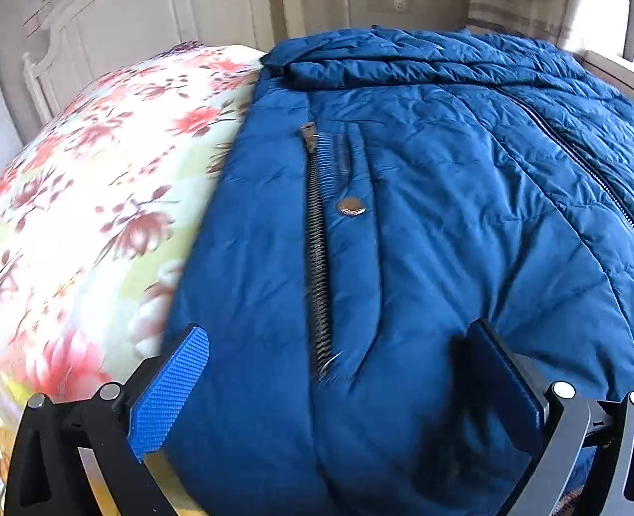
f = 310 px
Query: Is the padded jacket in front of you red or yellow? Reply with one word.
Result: Blue
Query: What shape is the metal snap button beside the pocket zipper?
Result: Round
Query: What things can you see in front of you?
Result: I can see a blue padded jacket, floral bedding, a pale headboard, part of a curtain and my two gripper fingers.
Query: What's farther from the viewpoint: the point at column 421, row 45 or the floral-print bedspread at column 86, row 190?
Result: point at column 421, row 45
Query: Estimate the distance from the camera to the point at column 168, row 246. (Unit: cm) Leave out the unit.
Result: 17.6
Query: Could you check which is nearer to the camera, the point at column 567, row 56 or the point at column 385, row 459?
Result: point at column 385, row 459
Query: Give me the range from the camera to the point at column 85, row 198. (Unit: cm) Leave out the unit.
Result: 20.2
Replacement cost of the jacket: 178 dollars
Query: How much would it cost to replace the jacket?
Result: 178 dollars
